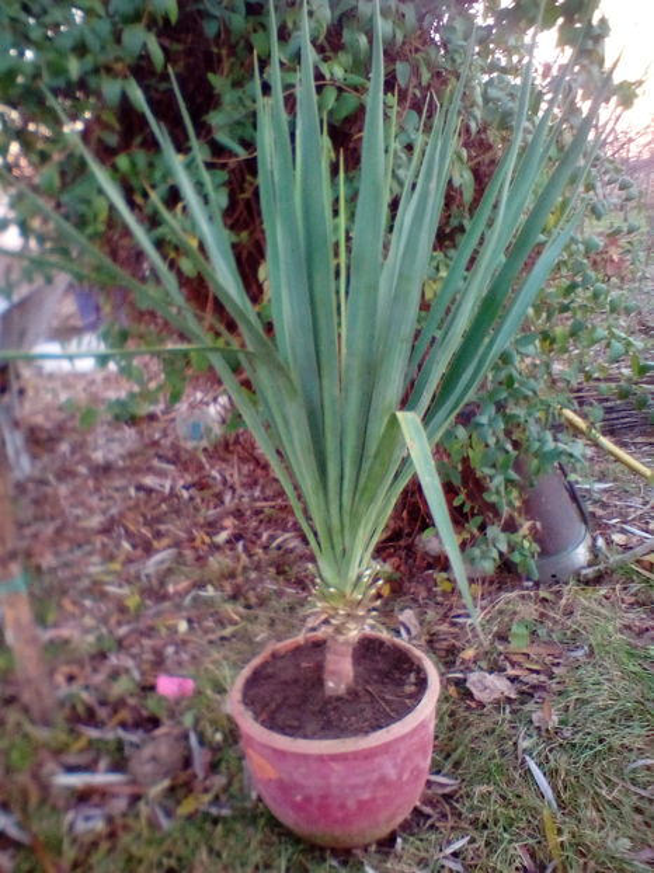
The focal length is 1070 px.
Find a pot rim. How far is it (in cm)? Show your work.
Pixel: (331, 743)
Endpoints: (228, 709), (438, 695)
Size in the image = sqrt((438 - 228)**2 + (709 - 695)**2) = 210 px
Physical size ~ 29.7 cm
Depth = focal length * physical size / size in the image = 1070 * 29.7 / 210 = 151.3 cm
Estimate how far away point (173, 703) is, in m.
1.798
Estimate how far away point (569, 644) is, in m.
2.066
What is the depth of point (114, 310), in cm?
200.7
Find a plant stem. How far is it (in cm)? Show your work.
Pixel: (338, 665)
Endpoints: (334, 696), (341, 637)
Size in the image = sqrt((341 - 334)**2 + (696 - 637)**2) = 59 px
Physical size ~ 8.8 cm
Depth = focal length * physical size / size in the image = 1070 * 8.8 / 59 = 159.6 cm
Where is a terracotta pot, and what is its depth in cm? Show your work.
Pixel: (341, 768)
Endpoints: (249, 765), (428, 765)
Size in the image = 428 - 249 = 179 px
Physical size ~ 25.4 cm
Depth = focal length * physical size / size in the image = 1070 * 25.4 / 179 = 151.8 cm
